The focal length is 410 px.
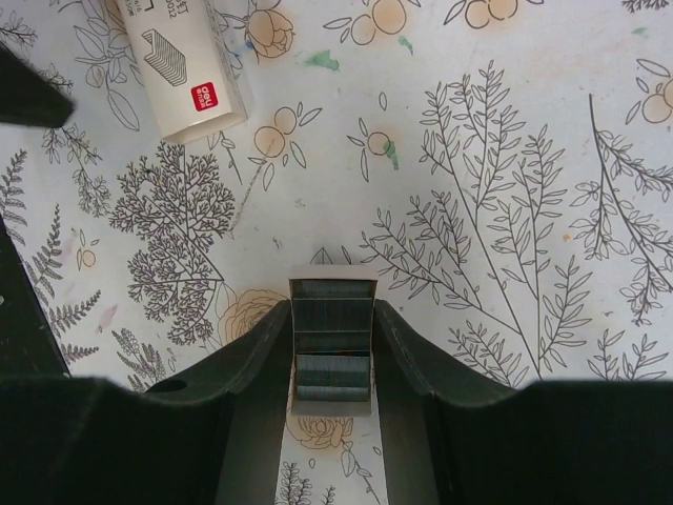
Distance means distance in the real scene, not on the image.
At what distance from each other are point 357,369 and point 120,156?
0.13 metres

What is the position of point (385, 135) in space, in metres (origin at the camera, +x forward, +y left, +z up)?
(0.147, -0.017, 0.043)

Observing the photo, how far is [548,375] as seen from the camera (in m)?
0.15

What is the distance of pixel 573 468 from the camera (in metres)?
0.03

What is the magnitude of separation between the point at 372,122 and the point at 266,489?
0.12 metres

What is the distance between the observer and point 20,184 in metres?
0.19

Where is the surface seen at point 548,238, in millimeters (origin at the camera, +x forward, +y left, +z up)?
(140, -72, 6)

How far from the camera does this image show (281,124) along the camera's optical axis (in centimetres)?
15.6

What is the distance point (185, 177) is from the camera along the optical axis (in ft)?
0.55

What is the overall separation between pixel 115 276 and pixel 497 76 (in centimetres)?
17.5

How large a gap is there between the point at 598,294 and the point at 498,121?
68 millimetres

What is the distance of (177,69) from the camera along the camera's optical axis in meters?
0.14

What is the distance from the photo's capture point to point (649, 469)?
0.03 meters

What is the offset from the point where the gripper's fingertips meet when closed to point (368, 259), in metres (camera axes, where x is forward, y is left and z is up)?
(0.007, -0.013, 0.018)

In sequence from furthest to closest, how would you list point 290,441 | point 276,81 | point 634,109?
1. point 290,441
2. point 276,81
3. point 634,109

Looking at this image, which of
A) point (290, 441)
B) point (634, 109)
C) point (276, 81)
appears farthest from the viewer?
point (290, 441)

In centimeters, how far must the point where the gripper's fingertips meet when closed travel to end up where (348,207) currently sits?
3.8

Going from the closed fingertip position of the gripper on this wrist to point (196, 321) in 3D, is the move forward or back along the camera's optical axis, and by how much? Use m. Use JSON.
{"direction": "forward", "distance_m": 0.029}

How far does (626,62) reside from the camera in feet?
0.42

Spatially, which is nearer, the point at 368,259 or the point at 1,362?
the point at 368,259

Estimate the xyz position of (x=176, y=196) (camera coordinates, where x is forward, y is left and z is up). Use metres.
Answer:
(0.171, 0.067, 0.025)

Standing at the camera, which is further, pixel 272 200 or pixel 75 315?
pixel 75 315

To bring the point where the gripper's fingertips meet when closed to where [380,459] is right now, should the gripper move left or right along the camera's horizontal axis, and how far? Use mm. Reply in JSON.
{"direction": "right", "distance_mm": 19}

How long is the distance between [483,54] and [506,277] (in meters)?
0.08

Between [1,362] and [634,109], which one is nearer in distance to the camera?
[634,109]

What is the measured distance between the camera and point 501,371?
15.1 cm

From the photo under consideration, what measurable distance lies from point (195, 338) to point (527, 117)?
15.6cm
